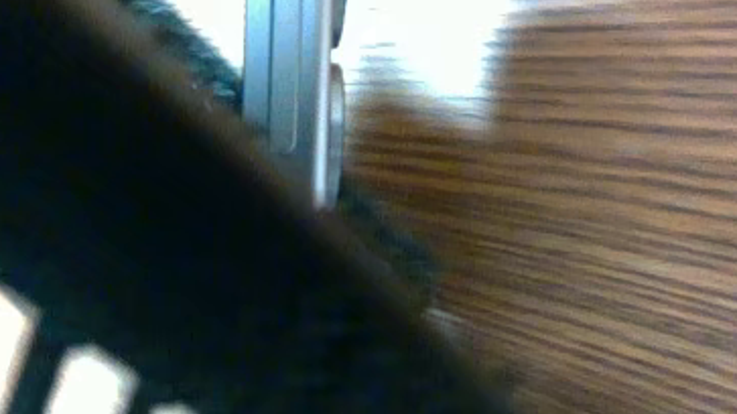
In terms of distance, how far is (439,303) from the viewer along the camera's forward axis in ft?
0.441

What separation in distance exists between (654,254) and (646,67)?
3.0cm

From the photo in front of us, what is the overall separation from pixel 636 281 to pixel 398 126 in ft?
0.189

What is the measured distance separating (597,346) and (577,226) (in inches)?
0.80

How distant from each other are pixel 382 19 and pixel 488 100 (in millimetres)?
34

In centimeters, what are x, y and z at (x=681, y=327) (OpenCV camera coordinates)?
(4.7, 1.9, 10.7)

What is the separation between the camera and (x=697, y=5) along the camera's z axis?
11.1 centimetres

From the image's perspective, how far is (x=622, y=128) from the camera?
11.6cm

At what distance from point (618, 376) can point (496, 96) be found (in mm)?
55

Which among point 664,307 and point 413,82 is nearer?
point 664,307

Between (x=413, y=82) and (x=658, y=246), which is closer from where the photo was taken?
(x=658, y=246)

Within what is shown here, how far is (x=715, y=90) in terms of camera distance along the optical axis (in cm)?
10.8

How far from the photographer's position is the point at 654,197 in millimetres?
111

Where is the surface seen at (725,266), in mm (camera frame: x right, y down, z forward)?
(52, 9, 104)

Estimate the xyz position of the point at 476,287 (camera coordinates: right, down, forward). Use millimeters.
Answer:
(20, 16, 130)

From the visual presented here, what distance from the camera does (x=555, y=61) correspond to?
12.5cm

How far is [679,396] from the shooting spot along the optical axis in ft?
0.346

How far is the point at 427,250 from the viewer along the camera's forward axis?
0.137 m

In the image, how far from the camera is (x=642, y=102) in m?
0.115
